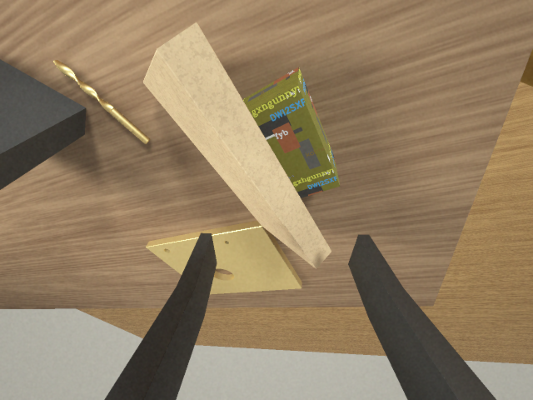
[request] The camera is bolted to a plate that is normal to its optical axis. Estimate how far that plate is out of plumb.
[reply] 46°.
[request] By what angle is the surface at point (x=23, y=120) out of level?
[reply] 90°.
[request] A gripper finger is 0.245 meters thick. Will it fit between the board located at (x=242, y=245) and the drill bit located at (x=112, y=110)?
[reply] No.
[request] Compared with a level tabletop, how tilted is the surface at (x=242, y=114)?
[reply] 44°.
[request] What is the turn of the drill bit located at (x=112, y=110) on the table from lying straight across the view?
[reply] 53°.
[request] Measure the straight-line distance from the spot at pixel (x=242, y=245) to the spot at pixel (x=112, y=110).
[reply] 0.182 meters.
